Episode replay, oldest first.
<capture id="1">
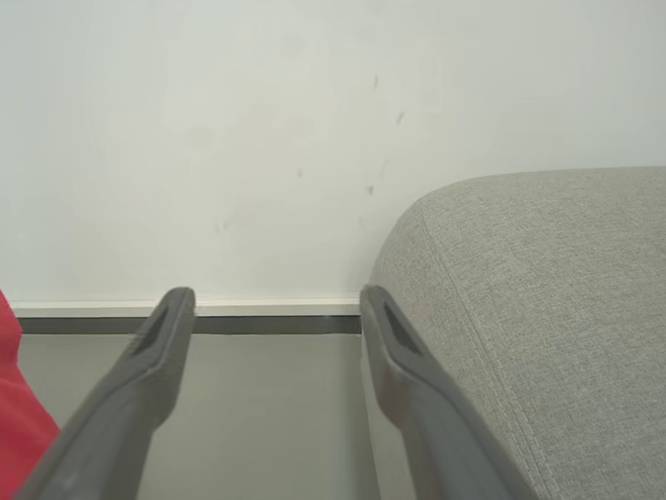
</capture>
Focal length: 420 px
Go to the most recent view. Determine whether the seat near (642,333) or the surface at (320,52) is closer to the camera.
Between the seat near (642,333) and the surface at (320,52), the one that comes first in depth is the seat near (642,333).
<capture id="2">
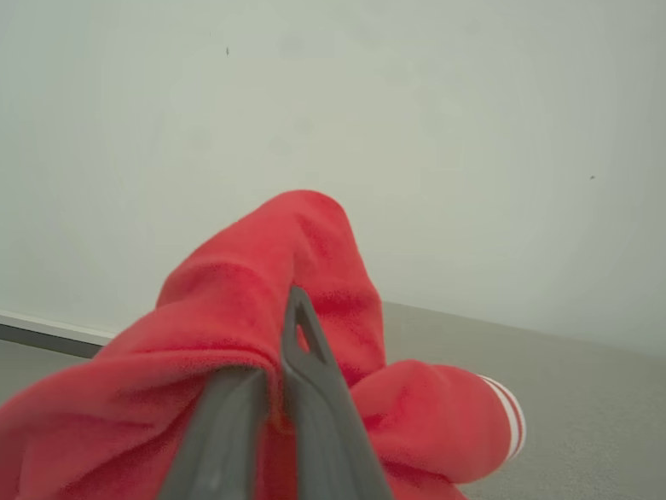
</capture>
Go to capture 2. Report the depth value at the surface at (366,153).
Looking through the camera, the surface at (366,153) is about 62.5 cm away.
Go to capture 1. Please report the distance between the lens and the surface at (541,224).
The distance between the lens and the surface at (541,224) is 30.1 cm.
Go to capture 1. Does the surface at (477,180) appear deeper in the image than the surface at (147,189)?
no
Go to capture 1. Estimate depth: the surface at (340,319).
The z-distance from the camera to the surface at (340,319) is 65.7 cm.
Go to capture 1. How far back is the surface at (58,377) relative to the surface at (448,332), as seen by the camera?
The extra depth of the surface at (58,377) over the surface at (448,332) is 32.6 cm.
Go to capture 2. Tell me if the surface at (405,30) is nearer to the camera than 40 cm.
no
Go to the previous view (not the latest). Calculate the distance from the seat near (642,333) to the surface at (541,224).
Straight-line distance, the seat near (642,333) to the surface at (541,224): 11.0 cm.
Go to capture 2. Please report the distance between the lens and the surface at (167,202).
The surface at (167,202) lies at roughly 64.6 cm from the camera.
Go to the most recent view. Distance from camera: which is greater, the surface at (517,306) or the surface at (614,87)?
Given the surface at (517,306) and the surface at (614,87), the farther one from the lens is the surface at (517,306).
